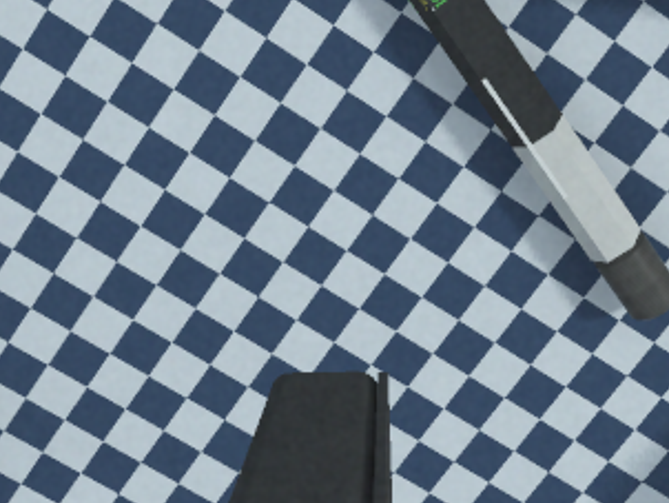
How far off is the point at (477,355) from whoever took this picture? (Unit: mm) Roughly is fine. -> ~243 mm
How far off is the point at (475,380) from whoever took this picture? (Unit: mm) Roughly is fine. -> ~245 mm
How far off is the point at (118,32) from whoever took this picture? (Unit: mm) Roughly is fine. -> ~222 mm
How far off is the point at (526,269) from whoever took this picture? (Unit: mm) Roughly is fine. -> ~236 mm
How far off is the point at (167,280) from whoever took this picture? (Unit: mm) Roughly is fine. -> ~238 mm
How far off is the point at (506,380) from whoever took this picture? (Unit: mm) Roughly is fine. -> ~245 mm
Between the point at (118,32) and the point at (477,355), what's the distance? (Unit: mm) Roughly is fine. -> ~86 mm
